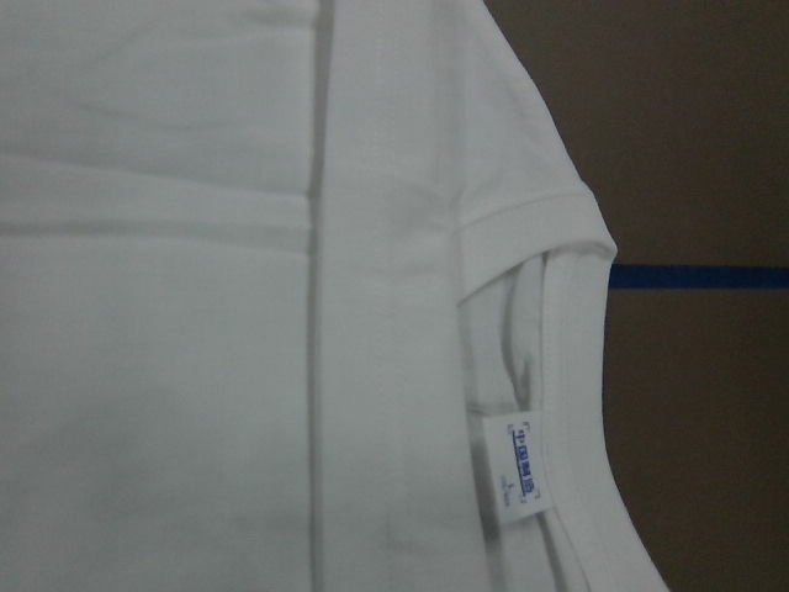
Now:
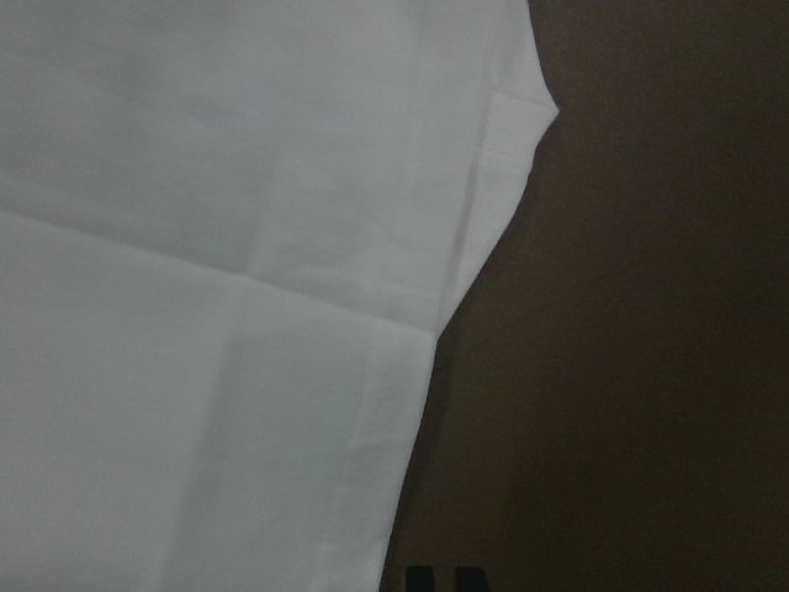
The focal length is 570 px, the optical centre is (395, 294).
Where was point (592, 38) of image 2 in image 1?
[728, 540]
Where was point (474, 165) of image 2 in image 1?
out of view
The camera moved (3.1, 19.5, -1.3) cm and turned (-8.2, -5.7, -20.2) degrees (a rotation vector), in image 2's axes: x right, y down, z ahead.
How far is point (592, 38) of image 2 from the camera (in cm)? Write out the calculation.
In image 1: (728, 540)
Lens distortion: small
With the camera's turn undone = (728, 540) rotated by (8.2, 5.7, 20.2) degrees = (689, 567)
Disparity in y = 567 − 38 = 529 px
Pixels from centre = 567 − 294 = 273 px
Depth = (focal length × move down − pixels from centre × move ahead) ÷ disparity = (570 × 19.5 − 273 × (-1.3)) ÷ 529 = (11115 − (-354.9)) ÷ 529 = 11469.9 ÷ 529 = 21.7 cm
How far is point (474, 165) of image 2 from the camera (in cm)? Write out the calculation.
In image 1: out of view, so can't triangulate
Estimated depth ≈ 19.8 cm
